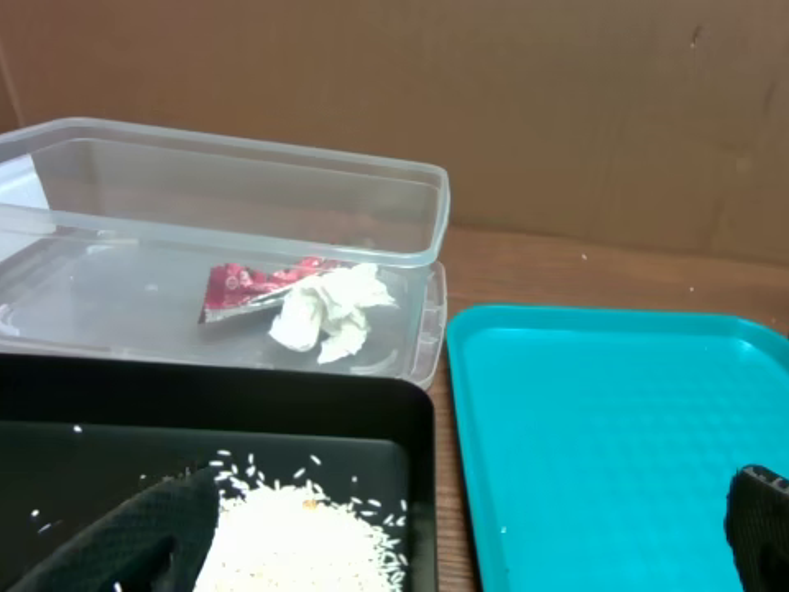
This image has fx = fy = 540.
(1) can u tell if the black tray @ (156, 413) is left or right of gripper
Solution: Left, judging by the image.
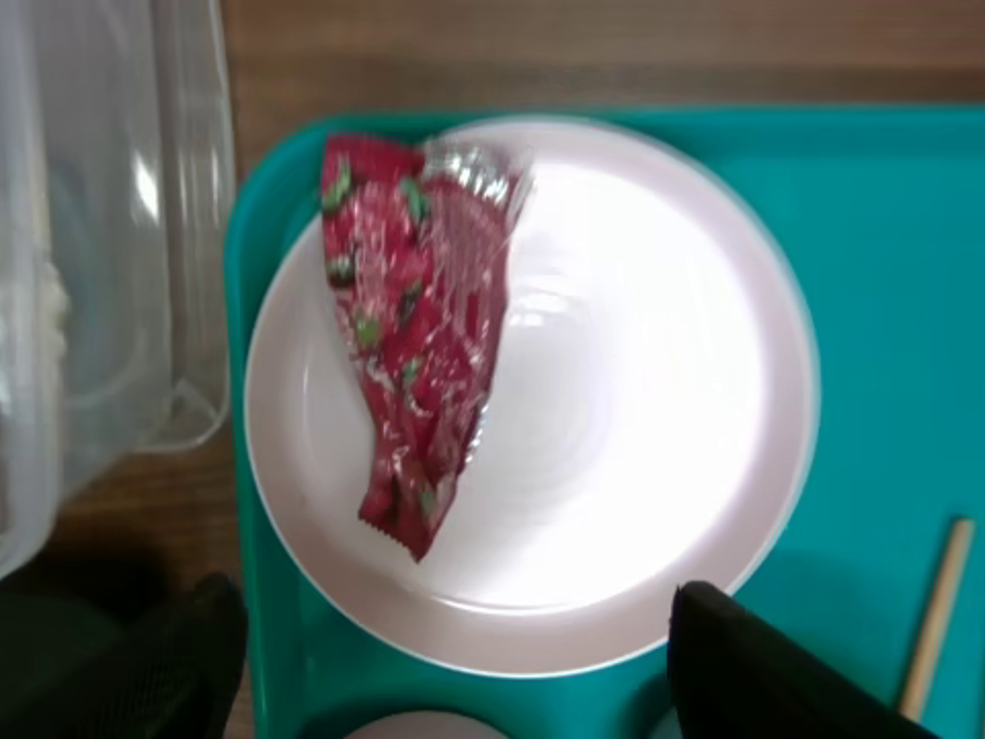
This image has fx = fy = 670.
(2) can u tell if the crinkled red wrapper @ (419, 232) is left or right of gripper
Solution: Left, judging by the image.
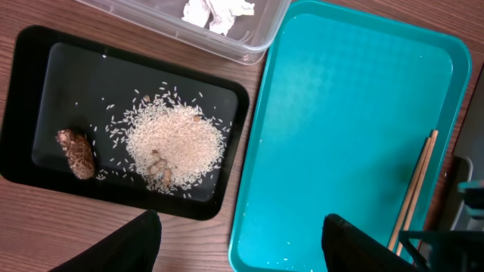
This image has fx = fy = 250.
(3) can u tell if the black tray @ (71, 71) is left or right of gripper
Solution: Left, judging by the image.
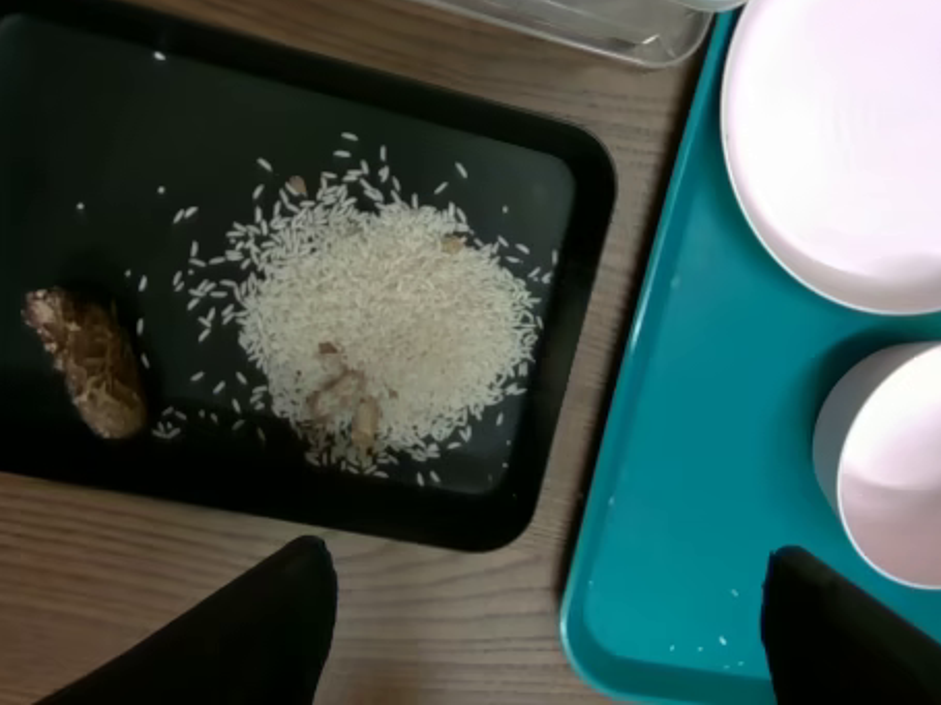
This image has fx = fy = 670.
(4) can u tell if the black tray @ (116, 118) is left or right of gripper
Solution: Left, judging by the image.
